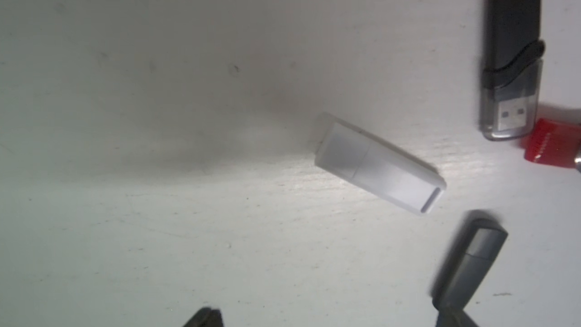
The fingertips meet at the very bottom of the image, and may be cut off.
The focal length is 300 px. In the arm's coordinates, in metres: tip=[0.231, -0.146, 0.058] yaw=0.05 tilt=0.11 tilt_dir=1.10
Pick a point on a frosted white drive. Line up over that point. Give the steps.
Frosted white drive: pixel (380, 170)
Going straight down, the gripper lands at: (327, 221)
Offset right in the image ~ 0.022 m
Offset up in the image ~ 0.028 m
Image right, in the arm's axes = (cos(yaw), sin(yaw)) = (cos(0.05), sin(0.05)) = (0.999, 0.050)
Image up, in the arm's axes = (-sin(yaw), cos(yaw)) = (-0.050, 0.999)
Move = offset right * image right + offset up * image up = 0.022 * (0.999, 0.050) + 0.028 * (-0.050, 0.999) = (0.021, 0.029) m
Target = tip + move = (0.231, -0.146) + (0.021, 0.029) = (0.252, -0.117) m
Length of the move = sqrt(0.021**2 + 0.029**2) = 0.036 m
Already lined up (within 0.02 m)? 0.036 >= 0.02, so no
